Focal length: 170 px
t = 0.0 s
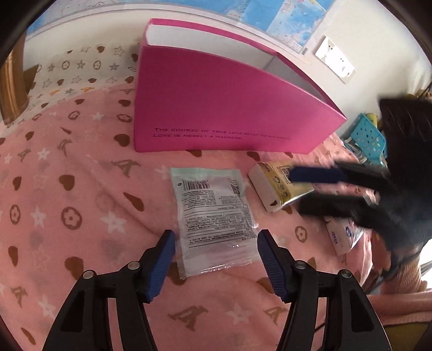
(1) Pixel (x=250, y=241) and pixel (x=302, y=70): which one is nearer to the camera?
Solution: pixel (x=250, y=241)
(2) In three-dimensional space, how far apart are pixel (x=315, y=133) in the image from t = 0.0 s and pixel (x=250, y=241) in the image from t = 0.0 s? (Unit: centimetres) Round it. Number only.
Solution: 17
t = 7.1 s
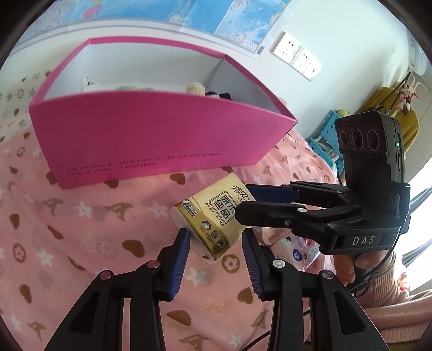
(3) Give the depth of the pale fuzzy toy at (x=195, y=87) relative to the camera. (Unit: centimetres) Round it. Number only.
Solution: 17
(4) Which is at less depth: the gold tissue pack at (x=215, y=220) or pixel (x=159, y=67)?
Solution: gold tissue pack at (x=215, y=220)
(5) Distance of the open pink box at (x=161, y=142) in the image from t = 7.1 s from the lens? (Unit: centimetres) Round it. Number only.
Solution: 14
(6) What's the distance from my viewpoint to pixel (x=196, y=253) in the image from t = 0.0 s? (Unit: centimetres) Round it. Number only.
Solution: 11
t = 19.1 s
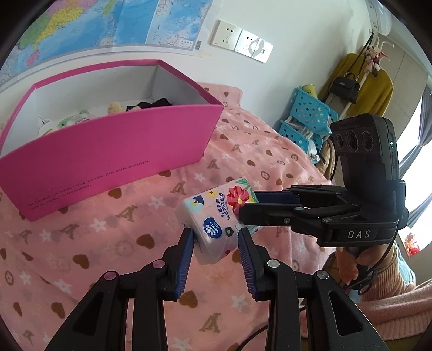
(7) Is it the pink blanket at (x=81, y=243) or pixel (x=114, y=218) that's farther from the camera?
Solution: pixel (x=114, y=218)
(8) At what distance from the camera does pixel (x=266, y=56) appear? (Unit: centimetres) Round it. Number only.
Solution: 43
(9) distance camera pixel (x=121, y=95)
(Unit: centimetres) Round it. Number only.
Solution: 28
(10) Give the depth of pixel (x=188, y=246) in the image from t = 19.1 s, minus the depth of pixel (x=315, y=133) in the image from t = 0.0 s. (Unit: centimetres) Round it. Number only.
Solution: -9
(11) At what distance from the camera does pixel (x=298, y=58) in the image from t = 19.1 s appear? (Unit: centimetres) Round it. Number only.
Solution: 50
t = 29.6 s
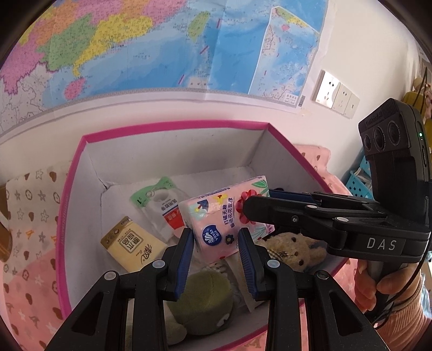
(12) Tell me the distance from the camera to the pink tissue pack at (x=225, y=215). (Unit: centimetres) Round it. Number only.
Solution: 12
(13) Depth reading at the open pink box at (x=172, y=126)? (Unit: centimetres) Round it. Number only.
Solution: 21
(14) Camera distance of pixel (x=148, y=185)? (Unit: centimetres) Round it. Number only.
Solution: 25
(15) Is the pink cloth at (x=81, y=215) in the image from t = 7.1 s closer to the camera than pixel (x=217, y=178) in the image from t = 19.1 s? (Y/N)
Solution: Y.
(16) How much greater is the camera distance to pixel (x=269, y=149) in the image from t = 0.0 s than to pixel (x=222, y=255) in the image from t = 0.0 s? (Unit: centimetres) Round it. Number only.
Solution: 7
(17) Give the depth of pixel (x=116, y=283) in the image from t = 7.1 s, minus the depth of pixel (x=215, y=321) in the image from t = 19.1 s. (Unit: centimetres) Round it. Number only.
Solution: -6
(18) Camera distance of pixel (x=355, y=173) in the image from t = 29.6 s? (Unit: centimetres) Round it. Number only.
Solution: 63
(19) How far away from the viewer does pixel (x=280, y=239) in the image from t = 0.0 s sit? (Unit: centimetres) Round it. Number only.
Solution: 14
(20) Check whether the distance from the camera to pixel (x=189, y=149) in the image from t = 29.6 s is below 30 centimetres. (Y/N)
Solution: Y.
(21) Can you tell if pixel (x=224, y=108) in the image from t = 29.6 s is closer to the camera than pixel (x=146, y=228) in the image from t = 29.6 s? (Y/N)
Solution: N.
